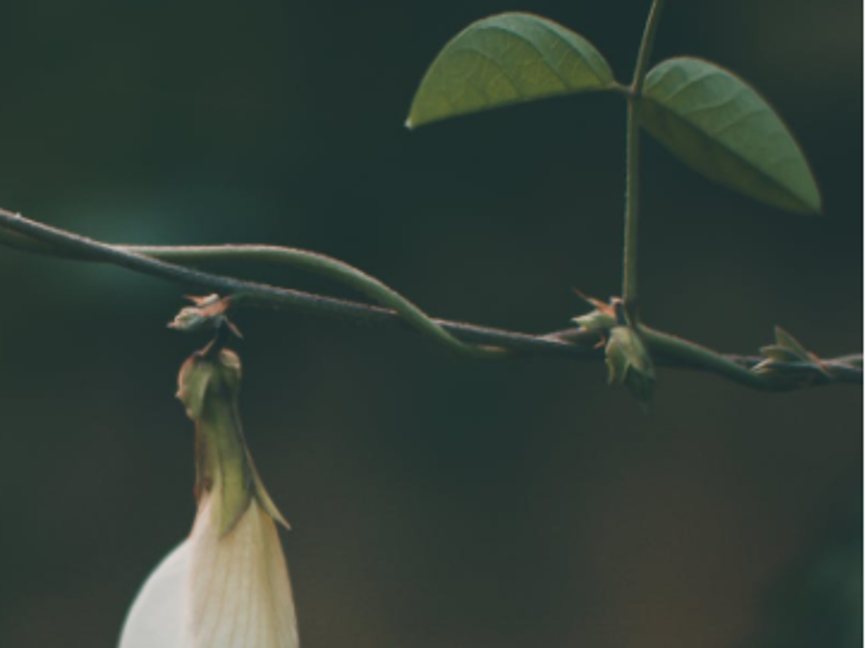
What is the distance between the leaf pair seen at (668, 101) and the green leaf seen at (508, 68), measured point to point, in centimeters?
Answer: 1.9 centimeters.
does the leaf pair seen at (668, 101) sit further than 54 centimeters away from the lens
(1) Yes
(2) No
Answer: 2
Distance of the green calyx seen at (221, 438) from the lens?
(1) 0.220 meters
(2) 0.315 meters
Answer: 1
